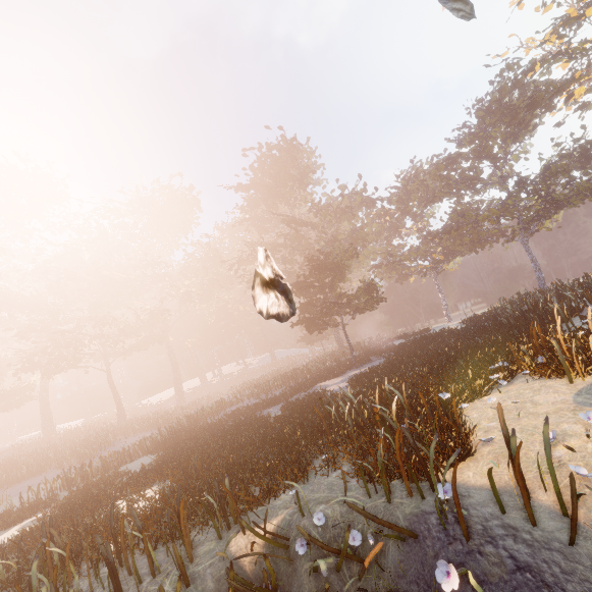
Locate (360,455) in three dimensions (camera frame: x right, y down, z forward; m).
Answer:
(1.40, 3.47, 7.01)

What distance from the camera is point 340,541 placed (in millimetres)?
5080

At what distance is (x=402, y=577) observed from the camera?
4.15 meters

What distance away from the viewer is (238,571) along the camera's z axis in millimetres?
5297

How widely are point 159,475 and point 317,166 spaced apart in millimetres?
36699

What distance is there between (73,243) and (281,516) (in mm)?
52463

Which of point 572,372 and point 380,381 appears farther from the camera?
point 380,381

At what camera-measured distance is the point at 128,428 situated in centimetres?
3770

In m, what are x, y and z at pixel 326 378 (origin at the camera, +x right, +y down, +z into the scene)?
(2.18, 5.79, 22.84)

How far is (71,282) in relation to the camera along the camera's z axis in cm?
4315

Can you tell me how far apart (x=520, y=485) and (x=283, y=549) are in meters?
3.92

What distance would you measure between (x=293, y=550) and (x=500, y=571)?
10.2 feet

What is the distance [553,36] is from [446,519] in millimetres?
30383

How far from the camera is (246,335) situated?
77.2 m

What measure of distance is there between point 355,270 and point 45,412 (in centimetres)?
4818

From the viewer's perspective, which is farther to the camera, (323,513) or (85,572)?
(85,572)

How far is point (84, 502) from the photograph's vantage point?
1188 centimetres

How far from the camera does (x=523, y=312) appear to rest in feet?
53.2

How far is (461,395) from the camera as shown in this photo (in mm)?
7836

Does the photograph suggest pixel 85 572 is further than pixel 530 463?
Yes

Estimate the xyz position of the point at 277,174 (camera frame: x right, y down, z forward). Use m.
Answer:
(-2.17, -14.78, 39.85)

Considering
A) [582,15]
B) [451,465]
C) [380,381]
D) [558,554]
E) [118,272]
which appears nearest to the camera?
[558,554]

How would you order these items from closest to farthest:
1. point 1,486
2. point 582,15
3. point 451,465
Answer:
point 451,465
point 582,15
point 1,486
